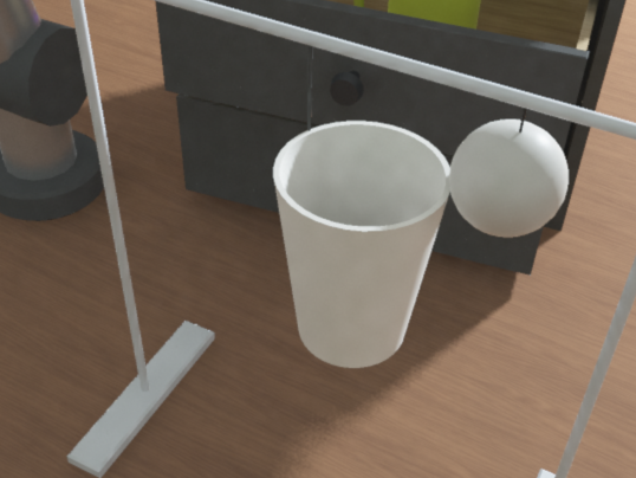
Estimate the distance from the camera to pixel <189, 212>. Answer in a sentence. The camera is 35.4 inches from pixel <189, 212>.
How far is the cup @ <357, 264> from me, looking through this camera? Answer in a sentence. Its depth is about 16.7 inches.
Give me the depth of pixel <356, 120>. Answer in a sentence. I'd say 29.6 inches.
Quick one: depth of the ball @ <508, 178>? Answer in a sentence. The ball @ <508, 178> sits about 15.6 inches away.
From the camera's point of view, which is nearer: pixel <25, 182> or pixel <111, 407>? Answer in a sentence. The closer one is pixel <111, 407>.
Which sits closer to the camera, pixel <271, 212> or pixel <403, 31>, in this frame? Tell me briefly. Pixel <403, 31>, I think.
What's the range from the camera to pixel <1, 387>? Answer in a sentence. I'd estimate 28.7 inches.
